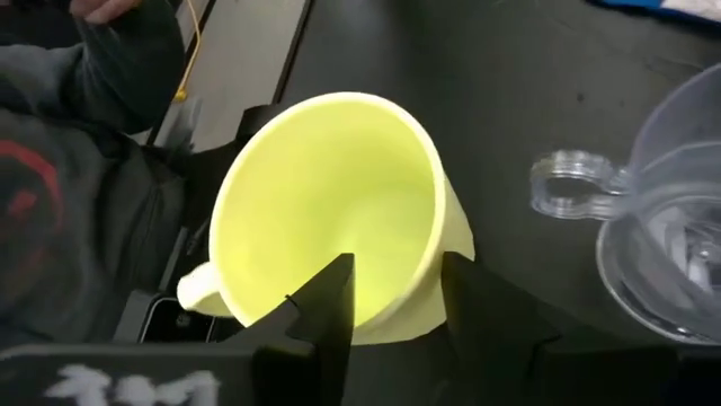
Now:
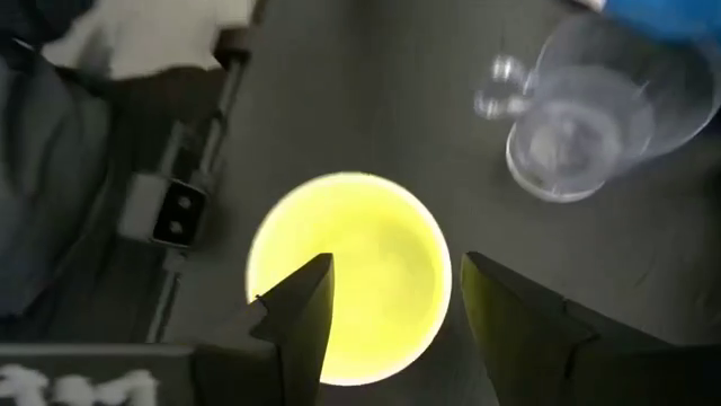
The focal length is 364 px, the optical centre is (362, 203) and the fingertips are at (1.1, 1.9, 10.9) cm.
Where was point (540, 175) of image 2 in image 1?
[640, 298]
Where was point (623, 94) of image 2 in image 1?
out of view
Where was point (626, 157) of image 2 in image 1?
out of view
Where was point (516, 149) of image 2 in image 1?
[611, 262]
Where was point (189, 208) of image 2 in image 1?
[188, 325]
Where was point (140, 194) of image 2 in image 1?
[127, 310]
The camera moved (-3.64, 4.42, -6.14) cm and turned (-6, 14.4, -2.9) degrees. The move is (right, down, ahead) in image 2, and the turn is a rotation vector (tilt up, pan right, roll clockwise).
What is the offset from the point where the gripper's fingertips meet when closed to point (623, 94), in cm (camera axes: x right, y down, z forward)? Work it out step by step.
Same point in image 1: out of view, so can't triangulate
Depth ≈ 20.1 cm
Right of the camera ≈ 14.6 cm
Down from the camera ≈ -6.1 cm
Offset = (right, down, depth) − fingertips = (14.6, -6.1, 20.1) − (1.1, 1.9, 10.9) = (13.5, -8.0, 9.2) cm
Is that point where the fingertips would close? no
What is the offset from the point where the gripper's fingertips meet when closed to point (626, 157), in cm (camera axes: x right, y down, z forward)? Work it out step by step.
Same point in image 1: out of view, so can't triangulate
Depth ≈ 20.4 cm
Right of the camera ≈ 15.0 cm
Down from the camera ≈ -2.6 cm
Offset = (right, down, depth) − fingertips = (15.0, -2.6, 20.4) − (1.1, 1.9, 10.9) = (13.9, -4.5, 9.5) cm
Is that point where the fingertips would close? no
